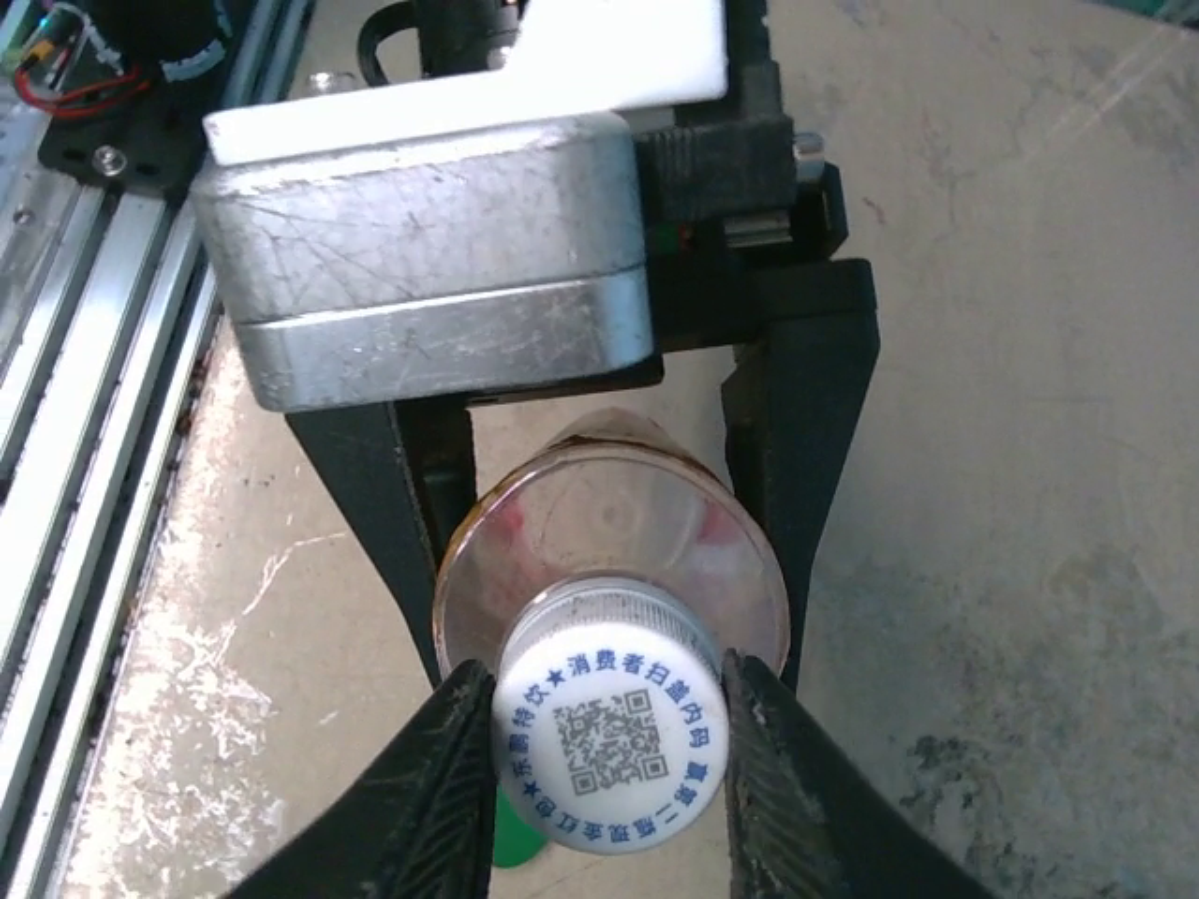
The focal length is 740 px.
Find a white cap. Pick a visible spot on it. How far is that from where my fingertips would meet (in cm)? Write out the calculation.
Where the fingertips would meet: at (611, 695), depth ≈ 9.6 cm
White cap: at (609, 716), depth ≈ 8.7 cm
Ahead = object depth - fingertip depth = 8.7 - 9.6 = -0.9 cm
Right of the fingertips ≈ 0.0 cm
Down from the fingertips ≈ -0.1 cm
Straight-line distance = √(ahead² + right² + down²) = √((-0.9)² + 0.0² + (-0.1)²) = 0.9 cm
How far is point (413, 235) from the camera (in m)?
0.065
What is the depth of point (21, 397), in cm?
34.0
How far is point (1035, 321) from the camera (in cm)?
47.8
